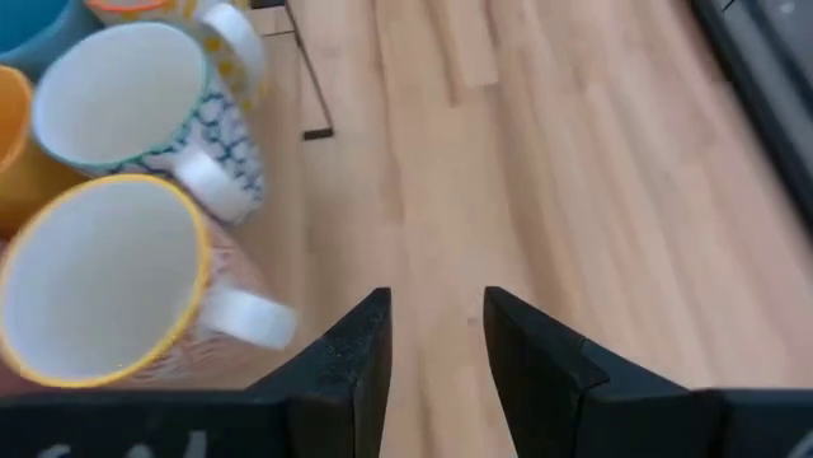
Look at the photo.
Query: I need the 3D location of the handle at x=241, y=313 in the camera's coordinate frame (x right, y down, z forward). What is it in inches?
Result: (-2.5, 1.2, 6.3)
